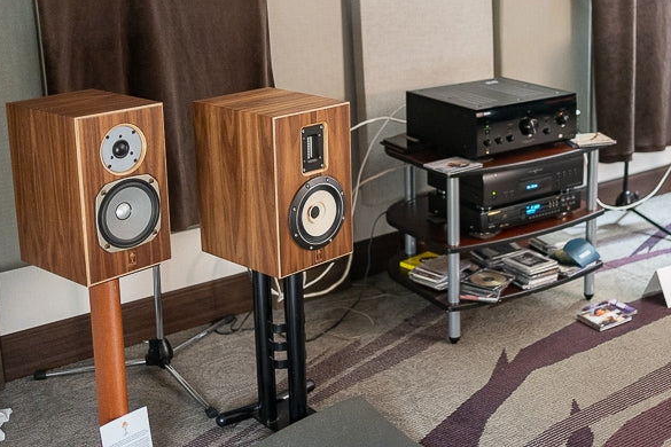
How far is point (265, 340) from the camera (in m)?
2.330
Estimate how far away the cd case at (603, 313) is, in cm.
297.5
